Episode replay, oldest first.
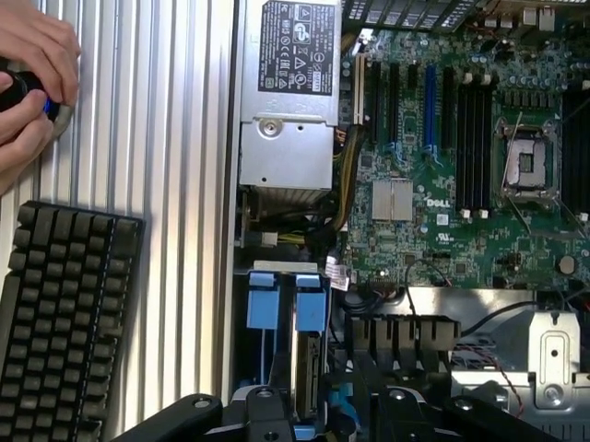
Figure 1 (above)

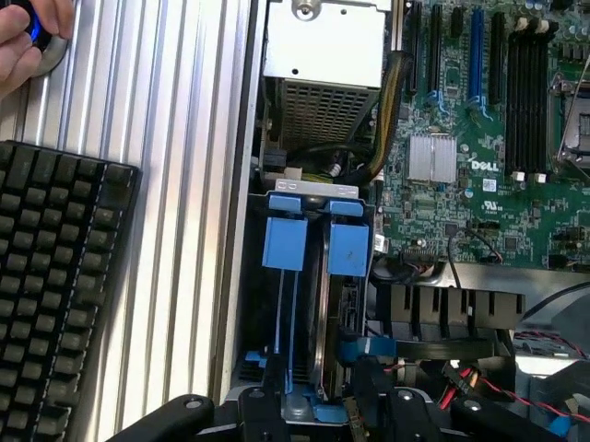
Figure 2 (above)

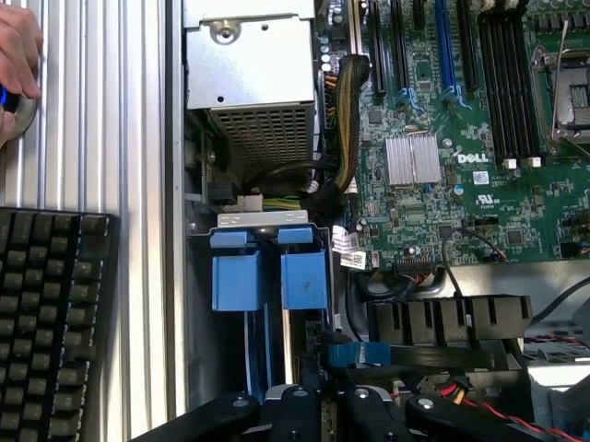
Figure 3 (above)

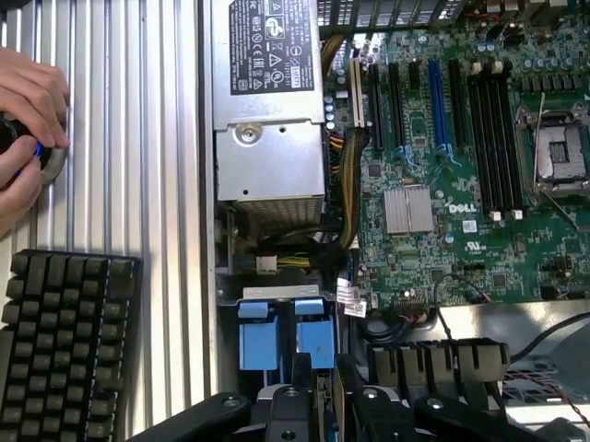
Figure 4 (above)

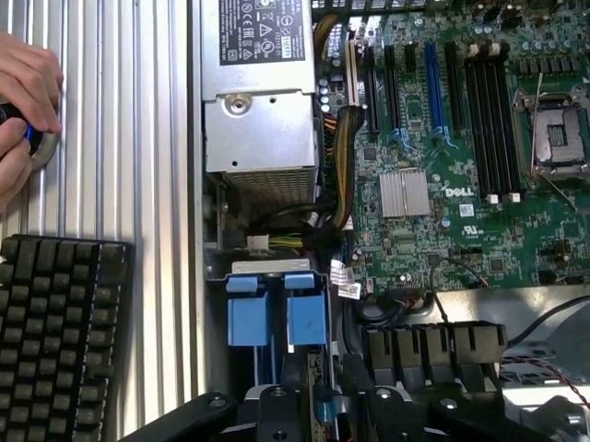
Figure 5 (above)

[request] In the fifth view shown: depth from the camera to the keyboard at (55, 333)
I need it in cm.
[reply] Seen from the camera, the keyboard at (55, 333) lies at a depth of 32.8 centimeters.
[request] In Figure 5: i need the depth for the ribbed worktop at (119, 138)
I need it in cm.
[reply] The depth at the ribbed worktop at (119, 138) is 38.6 centimeters.
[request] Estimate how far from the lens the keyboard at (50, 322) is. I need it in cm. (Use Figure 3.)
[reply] In camera coordinates, the keyboard at (50, 322) has a depth of 29.4 centimeters.
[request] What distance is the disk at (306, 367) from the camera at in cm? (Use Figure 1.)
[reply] From the lens, the disk at (306, 367) is about 25.6 centimeters away.
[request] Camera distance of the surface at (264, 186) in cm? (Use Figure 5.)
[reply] Relative to the camera, the surface at (264, 186) sits at a depth of 24.0 centimeters.
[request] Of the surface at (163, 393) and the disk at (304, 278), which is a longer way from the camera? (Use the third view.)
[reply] Of the two, the surface at (163, 393) and the disk at (304, 278), the farther is the surface at (163, 393).
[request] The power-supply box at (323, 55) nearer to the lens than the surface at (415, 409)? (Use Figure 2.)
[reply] no
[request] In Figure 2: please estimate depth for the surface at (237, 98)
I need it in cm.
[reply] From the lens, the surface at (237, 98) is about 35.7 centimeters away.
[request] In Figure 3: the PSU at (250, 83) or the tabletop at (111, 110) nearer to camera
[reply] Of the PSU at (250, 83) and the tabletop at (111, 110), the lower depth value goes to the PSU.
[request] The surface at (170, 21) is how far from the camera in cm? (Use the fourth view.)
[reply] The depth of the surface at (170, 21) is 40.9 centimeters.
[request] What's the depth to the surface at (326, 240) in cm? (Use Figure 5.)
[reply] Relative to the camera, the surface at (326, 240) sits at a depth of 27.8 centimeters.
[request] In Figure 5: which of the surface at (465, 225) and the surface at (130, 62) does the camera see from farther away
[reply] Between the surface at (130, 62) and the surface at (465, 225), the one that lies farther from the camera is the surface at (130, 62).
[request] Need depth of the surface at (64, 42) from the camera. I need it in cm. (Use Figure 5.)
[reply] The surface at (64, 42) sits 40.3 centimeters from the camera.
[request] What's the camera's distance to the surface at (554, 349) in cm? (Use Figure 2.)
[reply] The camera sees the surface at (554, 349) at a depth of 26.1 centimeters.
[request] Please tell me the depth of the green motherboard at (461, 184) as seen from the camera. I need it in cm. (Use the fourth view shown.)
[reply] The green motherboard at (461, 184) is at a depth of 35.1 centimeters.
